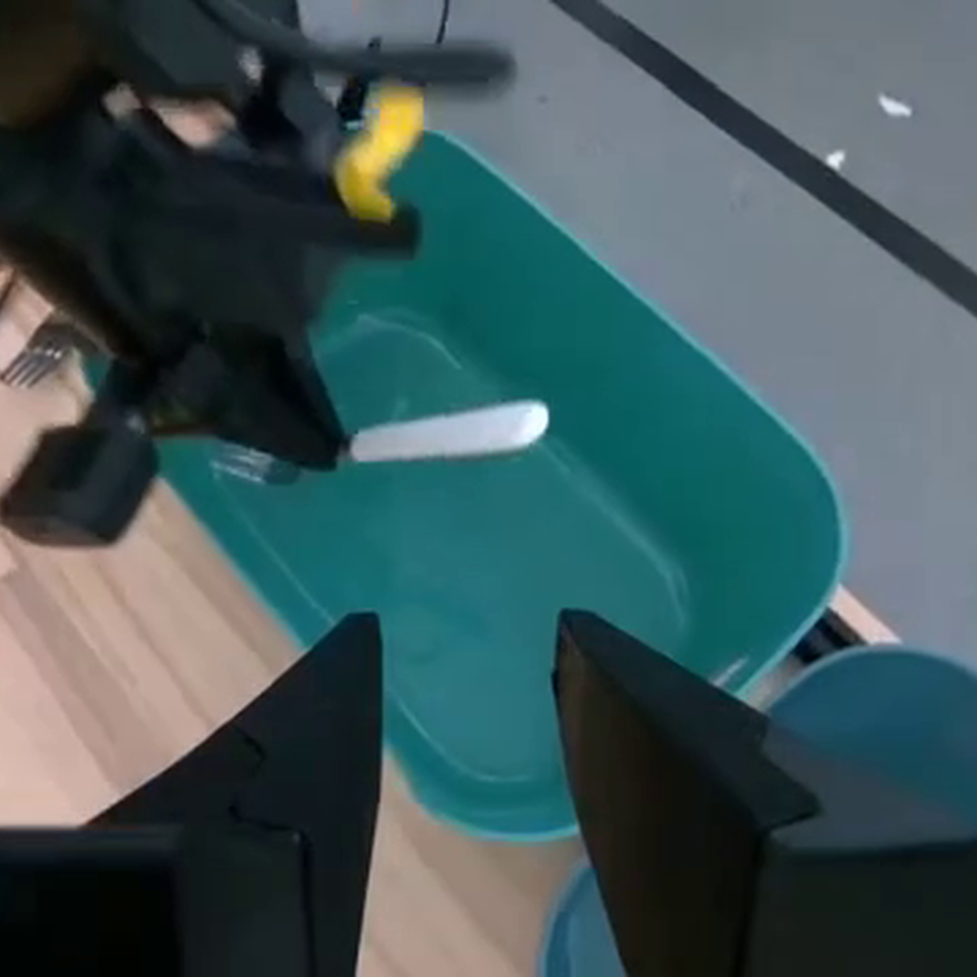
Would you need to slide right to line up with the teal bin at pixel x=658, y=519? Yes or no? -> Yes.
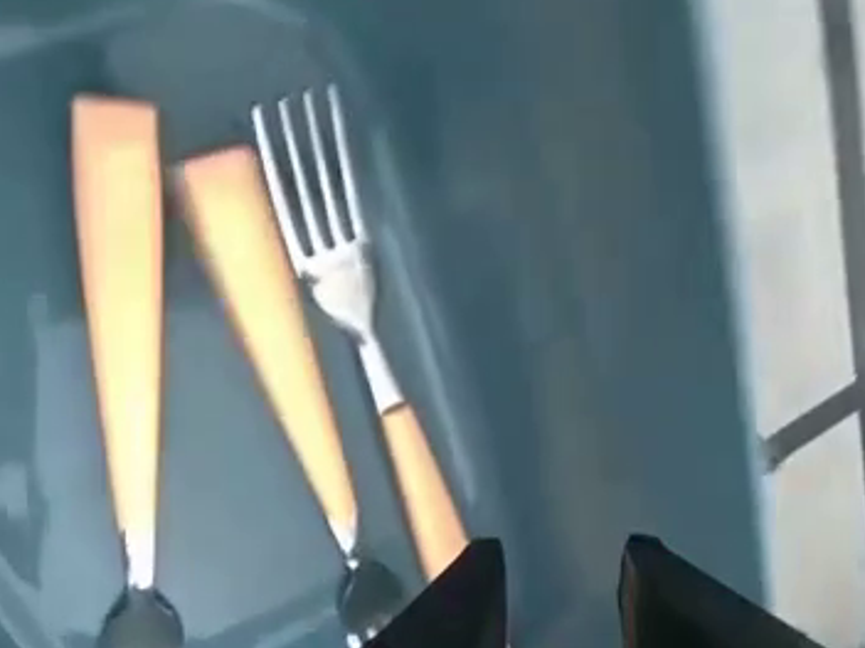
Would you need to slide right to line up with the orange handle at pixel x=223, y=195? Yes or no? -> No.
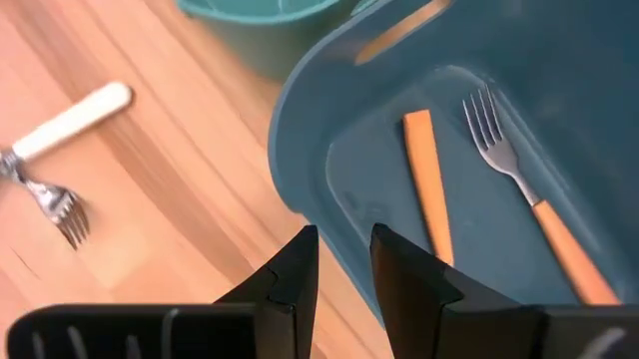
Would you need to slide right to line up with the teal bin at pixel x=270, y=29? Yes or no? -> No.
